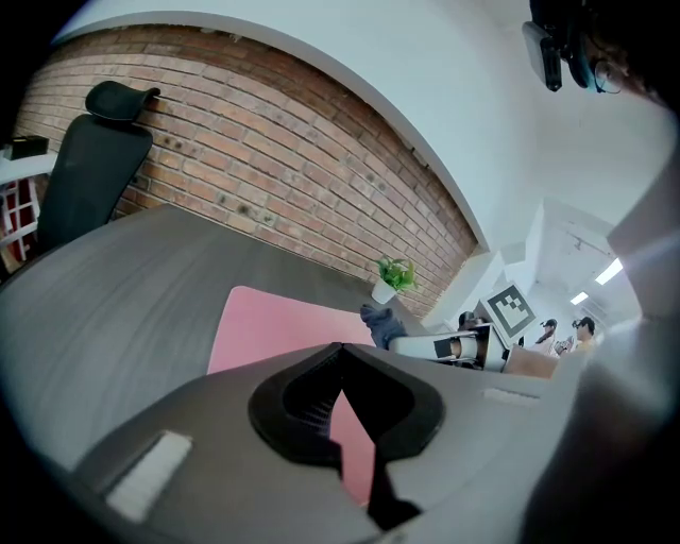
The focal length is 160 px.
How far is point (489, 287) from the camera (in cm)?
116.4
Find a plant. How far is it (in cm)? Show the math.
Position in the image: (397, 274)
Edges: (394, 259), (402, 291)
Apparent size = √((402 − 394)² + (291 − 259)²) = 33 px
Real size ≈ 14.5 cm
Depth = focal length × real size ÷ apparent size = 160 × 14.5 ÷ 33 = 70.3 cm
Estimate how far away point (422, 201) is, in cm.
76.6
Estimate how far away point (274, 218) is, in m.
0.582
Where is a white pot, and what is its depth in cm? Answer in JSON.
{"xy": [384, 291], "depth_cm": 67.9}
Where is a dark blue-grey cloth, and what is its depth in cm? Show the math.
Position in the image: (386, 327)
Edges: (369, 330), (393, 316)
Apparent size = √((393 − 369)² + (330 − 316)²) = 28 px
Real size ≈ 3.9 cm
Depth = focal length × real size ÷ apparent size = 160 × 3.9 ÷ 28 = 22.3 cm
